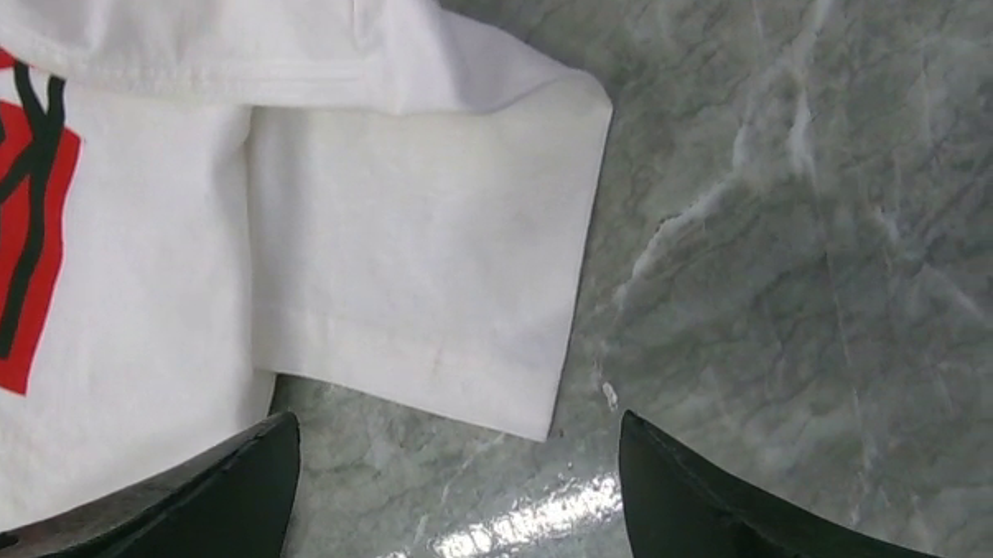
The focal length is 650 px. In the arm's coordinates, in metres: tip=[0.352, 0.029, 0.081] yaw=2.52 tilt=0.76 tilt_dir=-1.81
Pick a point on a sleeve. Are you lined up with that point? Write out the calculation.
Sleeve: pixel (433, 272)
Going straight down, the gripper lands at: (538, 370)
Gap right in the picture ≈ -0.037 m
Gap up in the picture ≈ 0.031 m
Picture right, in the arm's axes = (cos(yaw), sin(yaw)) = (cos(2.52), sin(2.52)) = (-0.813, 0.582)
Picture up, in the arm's axes = (-sin(yaw), cos(yaw)) = (-0.582, -0.813)
Move = gap right * picture right + gap up * picture up = -0.037 * (-0.813, 0.582) + 0.031 * (-0.582, -0.813) = (0.012, -0.047) m
New position = tip + move = (0.352, 0.029) + (0.012, -0.047) = (0.364, -0.018) m
Length of the move = sqrt(0.012^2 + (-0.047)^2) = 0.049 m
Lined up (within 0.02 m)? 0.049 >= 0.02, so no
